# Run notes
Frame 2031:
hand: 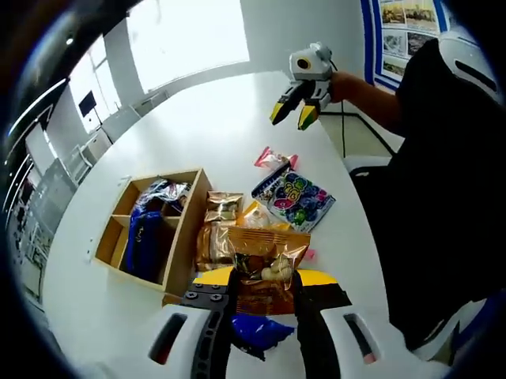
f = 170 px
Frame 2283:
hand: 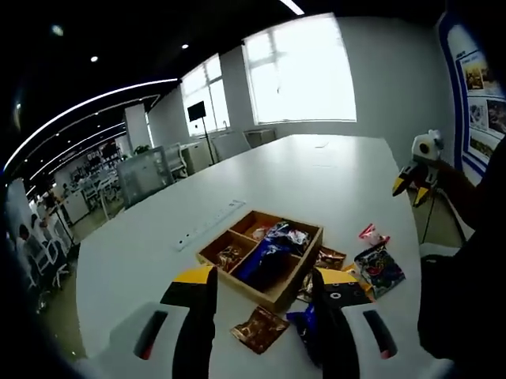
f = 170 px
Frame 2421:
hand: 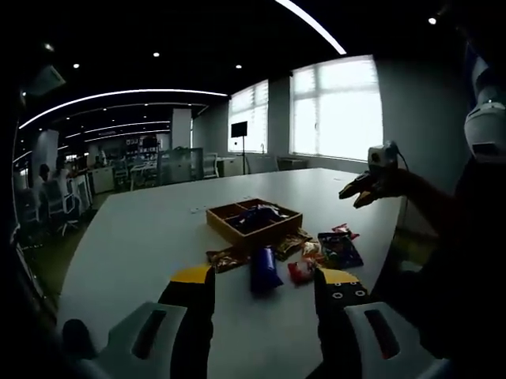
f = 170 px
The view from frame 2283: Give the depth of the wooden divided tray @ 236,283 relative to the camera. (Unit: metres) The wooden divided tray @ 236,283 sits about 0.250 m away.
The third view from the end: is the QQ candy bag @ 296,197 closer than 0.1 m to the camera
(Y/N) N
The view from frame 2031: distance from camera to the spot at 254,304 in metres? Estimated at 0.100 m.
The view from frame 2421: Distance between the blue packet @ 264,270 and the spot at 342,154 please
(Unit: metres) ~2.581 m
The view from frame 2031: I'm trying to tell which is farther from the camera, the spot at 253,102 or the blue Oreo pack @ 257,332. Farther: the spot at 253,102
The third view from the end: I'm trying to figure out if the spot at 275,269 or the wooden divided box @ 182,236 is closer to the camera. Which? Closer: the spot at 275,269
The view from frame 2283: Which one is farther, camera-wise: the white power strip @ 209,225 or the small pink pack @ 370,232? the white power strip
